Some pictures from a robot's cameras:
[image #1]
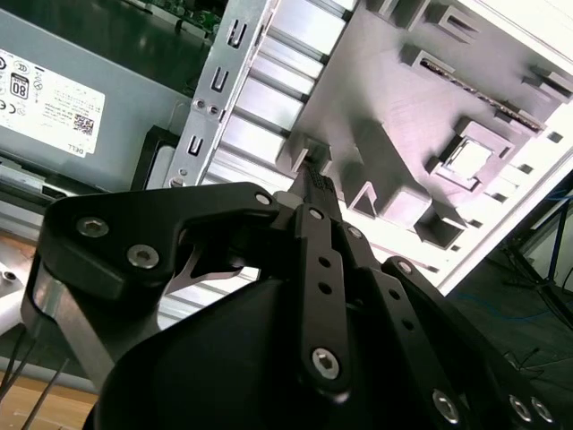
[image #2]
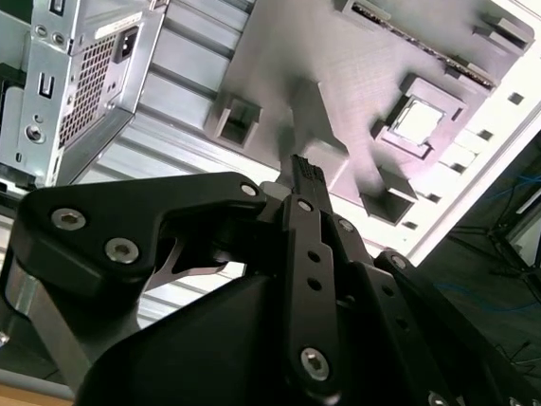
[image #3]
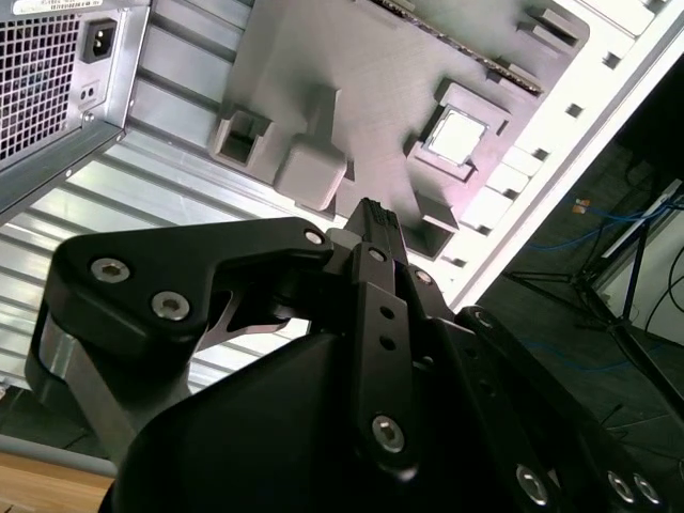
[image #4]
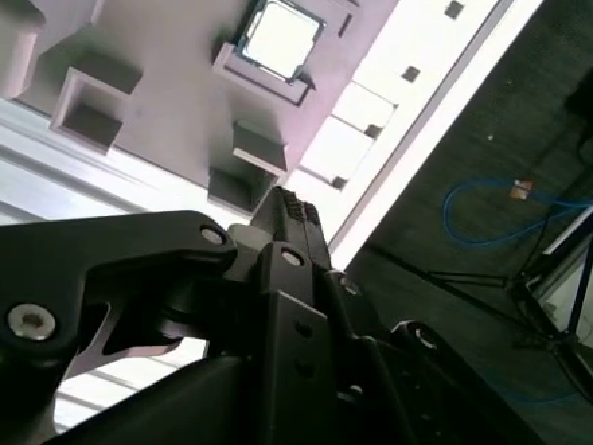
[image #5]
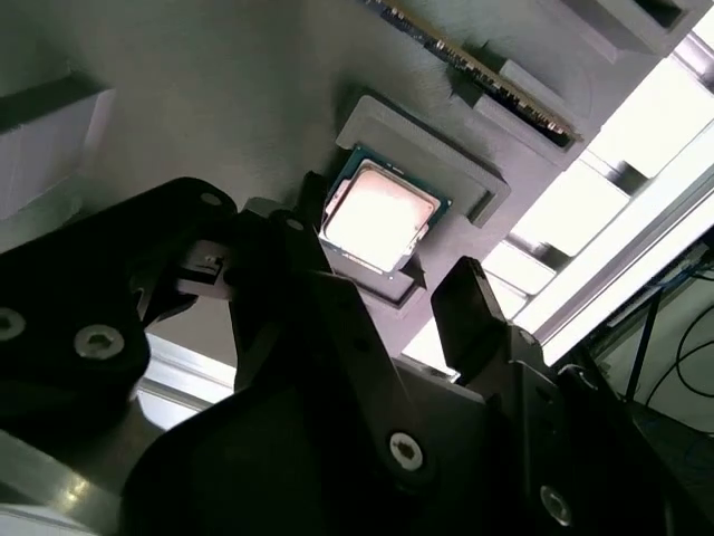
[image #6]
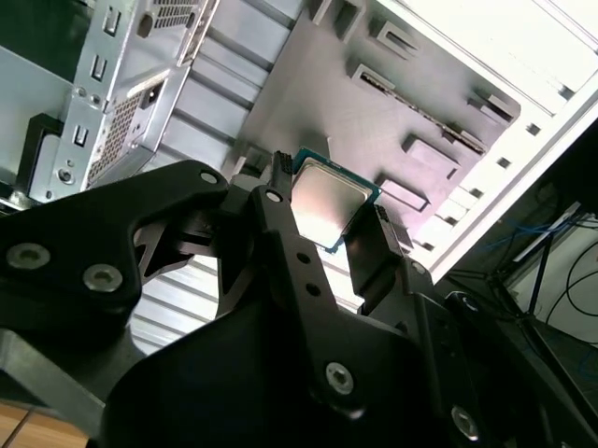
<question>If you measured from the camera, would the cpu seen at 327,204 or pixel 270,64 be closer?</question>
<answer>The cpu seen at 327,204 is in front.</answer>
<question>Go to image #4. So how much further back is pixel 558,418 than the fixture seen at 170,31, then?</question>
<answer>Approximately 59.2 inches.</answer>
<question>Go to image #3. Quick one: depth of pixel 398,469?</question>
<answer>Looks like 2.4 inches.</answer>
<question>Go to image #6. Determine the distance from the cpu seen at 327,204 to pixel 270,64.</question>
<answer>Just about 8.7 inches.</answer>
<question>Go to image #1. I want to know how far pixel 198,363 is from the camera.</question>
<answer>I'd estimate 2.4 inches.</answer>
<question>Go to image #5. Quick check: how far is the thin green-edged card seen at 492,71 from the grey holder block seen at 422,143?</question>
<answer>roughly 1.1 inches</answer>
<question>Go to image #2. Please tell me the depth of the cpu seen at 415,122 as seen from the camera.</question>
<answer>The depth is 13.2 inches.</answer>
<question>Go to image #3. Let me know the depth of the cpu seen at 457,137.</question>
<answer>I'd estimate 12.6 inches.</answer>
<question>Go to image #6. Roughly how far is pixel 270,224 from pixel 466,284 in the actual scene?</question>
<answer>I'd say 59.9 inches.</answer>
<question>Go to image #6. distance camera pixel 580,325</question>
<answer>Approximately 57.8 inches.</answer>
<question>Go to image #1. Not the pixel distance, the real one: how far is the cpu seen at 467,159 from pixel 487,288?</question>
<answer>~59.7 inches</answer>
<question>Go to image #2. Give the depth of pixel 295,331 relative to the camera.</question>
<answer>Close to 2.7 inches.</answer>
